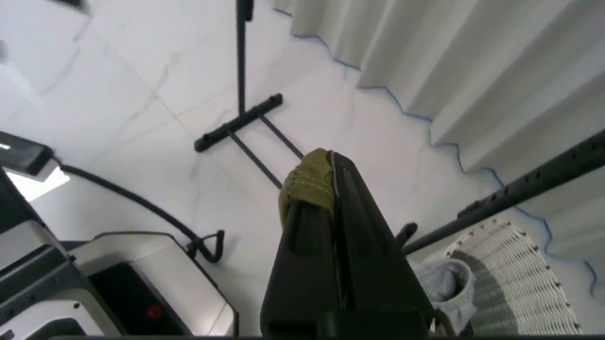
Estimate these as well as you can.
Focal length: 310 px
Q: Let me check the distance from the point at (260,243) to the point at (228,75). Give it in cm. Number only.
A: 73.7
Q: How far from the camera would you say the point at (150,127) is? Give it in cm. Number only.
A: 111.9
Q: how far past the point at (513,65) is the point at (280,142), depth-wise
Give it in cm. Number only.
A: 27.4
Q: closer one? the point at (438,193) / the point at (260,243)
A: point at (260,243)
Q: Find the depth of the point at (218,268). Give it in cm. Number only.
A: 93.5
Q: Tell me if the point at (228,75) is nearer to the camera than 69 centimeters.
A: no
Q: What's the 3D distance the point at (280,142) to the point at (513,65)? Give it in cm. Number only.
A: 80.9
